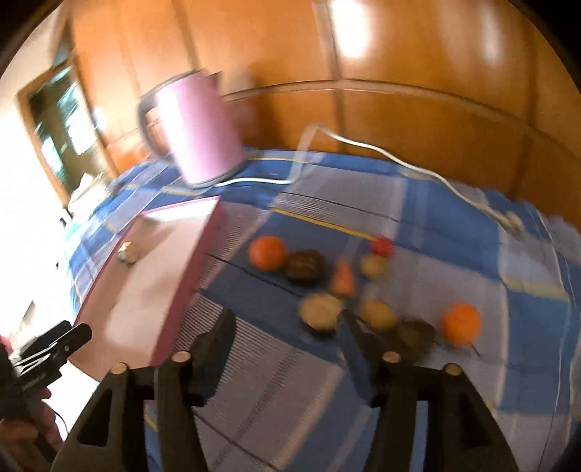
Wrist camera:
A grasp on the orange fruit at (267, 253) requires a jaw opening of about 4.1 centimeters.
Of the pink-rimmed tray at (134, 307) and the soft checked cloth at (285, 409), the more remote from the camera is the pink-rimmed tray.
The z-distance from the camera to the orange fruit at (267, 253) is 23.3 centimeters.
